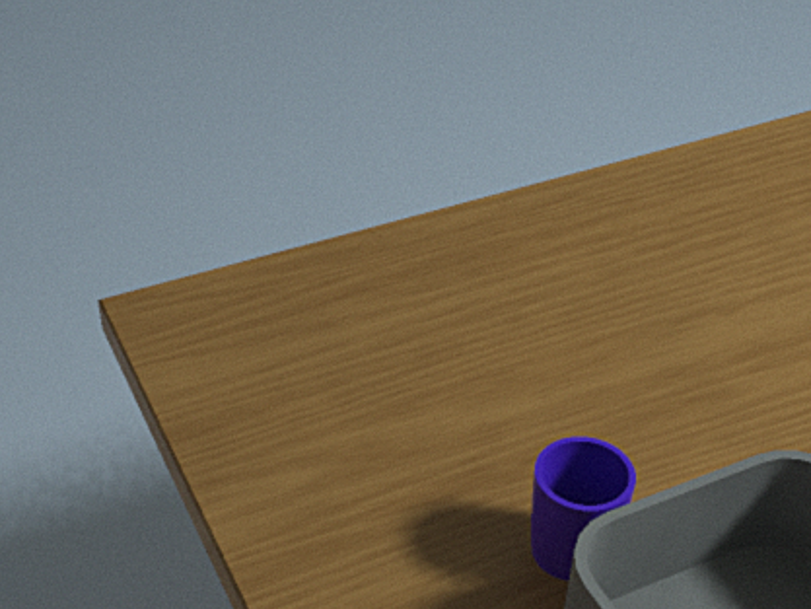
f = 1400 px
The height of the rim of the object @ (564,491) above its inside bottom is 58 mm.
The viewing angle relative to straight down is 50 degrees.
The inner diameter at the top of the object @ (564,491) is 46 mm.
